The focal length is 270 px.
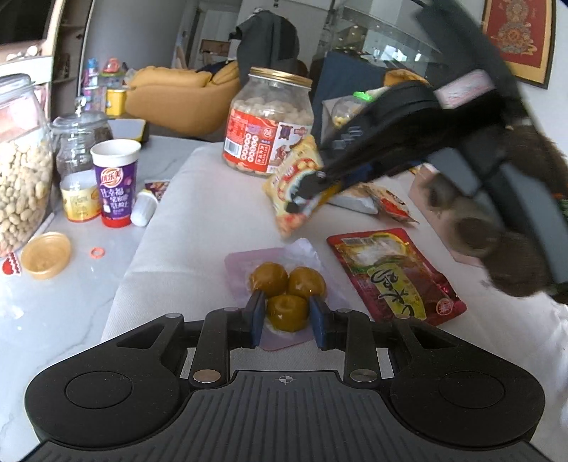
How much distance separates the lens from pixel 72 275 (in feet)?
0.870

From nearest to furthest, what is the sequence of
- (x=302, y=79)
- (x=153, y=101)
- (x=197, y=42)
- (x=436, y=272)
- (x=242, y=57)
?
(x=436, y=272) < (x=302, y=79) < (x=242, y=57) < (x=153, y=101) < (x=197, y=42)

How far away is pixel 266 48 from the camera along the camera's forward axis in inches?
42.92

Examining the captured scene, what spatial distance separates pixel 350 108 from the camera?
0.381 metres

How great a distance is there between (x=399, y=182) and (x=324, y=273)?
0.383m

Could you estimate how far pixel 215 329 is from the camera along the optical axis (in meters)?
0.083

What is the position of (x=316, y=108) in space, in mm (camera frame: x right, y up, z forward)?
(191, 766, 1491)

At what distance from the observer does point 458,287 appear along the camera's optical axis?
24.3cm

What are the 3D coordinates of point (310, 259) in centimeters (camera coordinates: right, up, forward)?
(2.0, -2.0, 20.7)

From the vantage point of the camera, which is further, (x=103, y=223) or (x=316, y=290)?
(x=103, y=223)

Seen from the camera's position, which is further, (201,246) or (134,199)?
(134,199)

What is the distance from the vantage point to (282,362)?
0.446ft

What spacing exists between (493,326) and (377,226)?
18.5cm

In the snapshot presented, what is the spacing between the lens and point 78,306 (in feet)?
0.772

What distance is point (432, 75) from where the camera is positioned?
1.507 m

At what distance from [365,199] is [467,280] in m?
0.165

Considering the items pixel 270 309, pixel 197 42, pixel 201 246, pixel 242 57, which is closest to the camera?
pixel 270 309

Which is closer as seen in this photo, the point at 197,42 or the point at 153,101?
the point at 153,101

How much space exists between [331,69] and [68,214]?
151.8 cm

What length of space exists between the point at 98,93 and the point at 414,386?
3.193 m

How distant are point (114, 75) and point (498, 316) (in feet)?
11.879

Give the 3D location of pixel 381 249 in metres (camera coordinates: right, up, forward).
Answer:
(0.094, -0.014, 0.247)

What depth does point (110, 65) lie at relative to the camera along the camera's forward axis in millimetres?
2114
